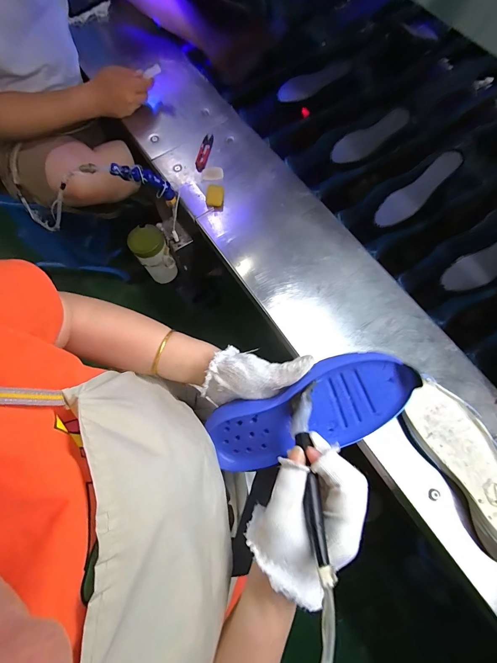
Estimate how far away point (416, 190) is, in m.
0.64
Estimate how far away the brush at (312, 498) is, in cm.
26.6
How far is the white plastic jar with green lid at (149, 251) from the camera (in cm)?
71.9
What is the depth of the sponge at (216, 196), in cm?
64.3
